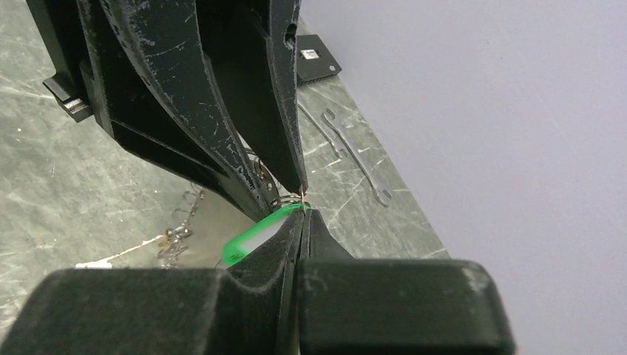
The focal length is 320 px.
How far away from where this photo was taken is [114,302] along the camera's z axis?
3.1 cm

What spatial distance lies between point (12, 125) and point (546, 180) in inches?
29.29

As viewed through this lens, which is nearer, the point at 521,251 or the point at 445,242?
the point at 521,251

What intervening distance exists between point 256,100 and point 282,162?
1.30 inches

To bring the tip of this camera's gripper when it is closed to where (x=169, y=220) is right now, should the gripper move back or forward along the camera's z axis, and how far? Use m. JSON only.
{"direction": "forward", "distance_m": 0.205}

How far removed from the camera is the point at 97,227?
308mm

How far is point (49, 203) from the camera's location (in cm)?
29.2

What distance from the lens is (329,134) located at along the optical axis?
0.62 meters

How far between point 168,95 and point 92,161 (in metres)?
0.31

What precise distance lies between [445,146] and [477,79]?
14.0 cm

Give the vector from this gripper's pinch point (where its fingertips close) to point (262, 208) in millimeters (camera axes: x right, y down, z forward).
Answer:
(-20, -4, -6)

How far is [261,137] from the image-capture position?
15.4 centimetres

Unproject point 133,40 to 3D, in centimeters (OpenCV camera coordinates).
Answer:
(-4.3, -3.2, 7.4)

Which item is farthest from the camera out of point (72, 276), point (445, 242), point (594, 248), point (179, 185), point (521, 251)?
point (445, 242)

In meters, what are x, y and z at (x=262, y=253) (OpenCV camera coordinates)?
(-0.016, 0.022, 0.091)

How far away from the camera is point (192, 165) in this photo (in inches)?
5.84

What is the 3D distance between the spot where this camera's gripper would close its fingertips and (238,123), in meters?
0.06

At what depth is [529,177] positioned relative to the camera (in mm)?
578

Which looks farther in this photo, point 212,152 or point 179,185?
point 179,185

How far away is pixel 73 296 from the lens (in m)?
0.03

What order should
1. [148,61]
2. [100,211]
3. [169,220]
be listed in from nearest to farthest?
[148,61] < [100,211] < [169,220]

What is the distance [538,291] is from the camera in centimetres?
61.9

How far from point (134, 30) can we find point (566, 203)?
680mm

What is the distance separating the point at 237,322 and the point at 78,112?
0.13m

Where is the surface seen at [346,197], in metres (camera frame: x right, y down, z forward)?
(0.048, 0.039, 0.567)

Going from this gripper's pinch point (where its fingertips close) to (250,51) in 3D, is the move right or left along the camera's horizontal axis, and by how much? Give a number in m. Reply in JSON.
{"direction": "left", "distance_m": 0.020}
